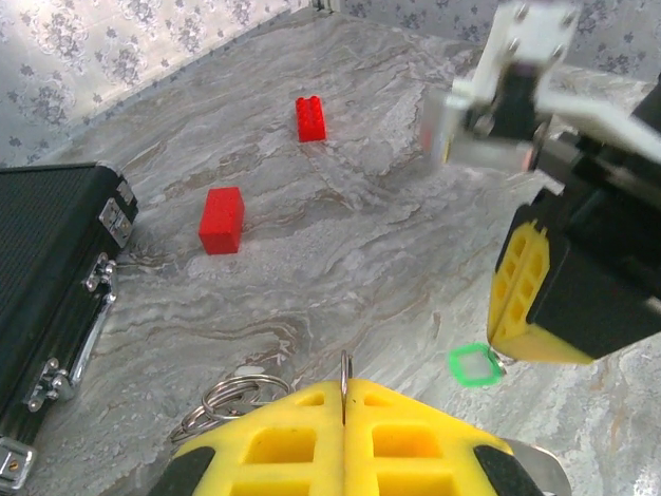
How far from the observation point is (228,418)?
11.26 inches

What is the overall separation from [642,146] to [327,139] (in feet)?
1.24

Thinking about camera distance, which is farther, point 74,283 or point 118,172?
point 118,172

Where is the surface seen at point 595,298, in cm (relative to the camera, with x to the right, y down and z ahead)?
(10.2, 1.9, 15.8)

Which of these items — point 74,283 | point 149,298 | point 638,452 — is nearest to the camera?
point 638,452

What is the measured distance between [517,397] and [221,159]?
381mm

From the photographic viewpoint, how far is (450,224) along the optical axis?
1.274ft

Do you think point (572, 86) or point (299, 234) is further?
point (572, 86)

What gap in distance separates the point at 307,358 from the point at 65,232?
210 millimetres

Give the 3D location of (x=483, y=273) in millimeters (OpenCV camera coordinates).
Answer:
(129, 22, 349)

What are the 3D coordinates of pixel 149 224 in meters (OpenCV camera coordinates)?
(-0.182, -0.024, 0.418)

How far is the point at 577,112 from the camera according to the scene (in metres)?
0.13

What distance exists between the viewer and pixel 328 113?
0.53 meters

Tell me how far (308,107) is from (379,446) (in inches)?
18.74

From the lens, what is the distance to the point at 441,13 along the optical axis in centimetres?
71.3

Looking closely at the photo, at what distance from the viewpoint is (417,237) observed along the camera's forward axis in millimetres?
380

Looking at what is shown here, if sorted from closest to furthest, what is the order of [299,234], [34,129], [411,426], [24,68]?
[411,426], [299,234], [24,68], [34,129]

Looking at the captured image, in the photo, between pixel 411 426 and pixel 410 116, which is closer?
pixel 411 426

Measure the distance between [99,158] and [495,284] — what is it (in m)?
0.48

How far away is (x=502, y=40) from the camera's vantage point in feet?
0.42

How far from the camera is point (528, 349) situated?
0.600ft

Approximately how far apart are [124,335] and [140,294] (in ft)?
0.13

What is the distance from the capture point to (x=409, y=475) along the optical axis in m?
0.06
